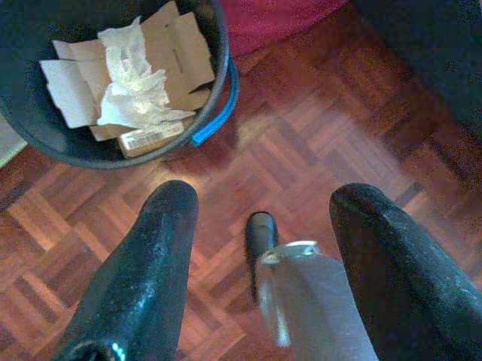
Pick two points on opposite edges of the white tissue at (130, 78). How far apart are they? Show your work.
True size ≈ 17.6 cm
Edges: (111, 28), (149, 126)
Size in pixels = √((149 - 111)² + (126 - 28)²) = 105 px
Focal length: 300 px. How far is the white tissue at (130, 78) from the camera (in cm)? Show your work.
Depth = focal length × true size / size in pixels = 300 × 17.6 / 105 = 50.3 cm
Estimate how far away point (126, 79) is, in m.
0.484
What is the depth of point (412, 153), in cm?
65.3
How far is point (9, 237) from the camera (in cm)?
62.7
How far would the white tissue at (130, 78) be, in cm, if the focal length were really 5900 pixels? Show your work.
Depth = focal length × true size / size in pixels = 5900 × 17.6 / 105 = 989.0 cm
